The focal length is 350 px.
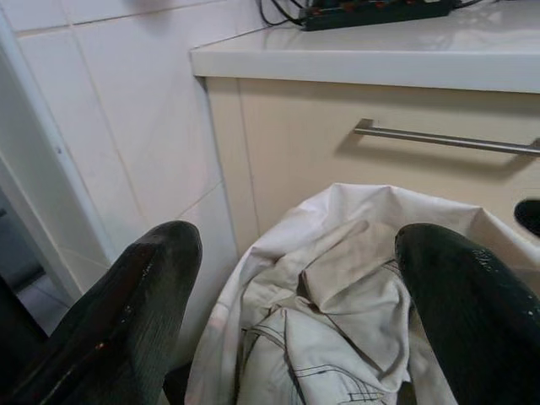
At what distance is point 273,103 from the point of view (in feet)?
1.470

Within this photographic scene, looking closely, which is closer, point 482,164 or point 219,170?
point 482,164

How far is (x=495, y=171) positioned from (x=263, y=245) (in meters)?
0.246

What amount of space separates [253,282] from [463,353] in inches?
11.07

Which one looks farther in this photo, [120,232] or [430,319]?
[120,232]

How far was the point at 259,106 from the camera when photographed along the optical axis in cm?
46.2

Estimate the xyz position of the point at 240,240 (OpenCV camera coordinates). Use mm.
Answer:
(-62, 72, 645)

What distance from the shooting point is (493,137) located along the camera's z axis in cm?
33.1

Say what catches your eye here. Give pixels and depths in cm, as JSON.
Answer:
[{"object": "clothes", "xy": [337, 311], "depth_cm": 31.0}]

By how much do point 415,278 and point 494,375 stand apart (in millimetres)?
32

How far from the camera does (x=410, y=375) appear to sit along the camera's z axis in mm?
274

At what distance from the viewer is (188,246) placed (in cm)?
9.4

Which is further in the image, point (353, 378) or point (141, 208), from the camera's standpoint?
point (141, 208)

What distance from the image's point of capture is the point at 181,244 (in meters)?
0.088

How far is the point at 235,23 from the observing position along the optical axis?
1.692ft

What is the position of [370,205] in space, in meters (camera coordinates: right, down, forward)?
(0.110, 0.003, 0.386)

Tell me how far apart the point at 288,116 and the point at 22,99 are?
0.283 m

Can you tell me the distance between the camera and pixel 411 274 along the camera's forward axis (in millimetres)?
95
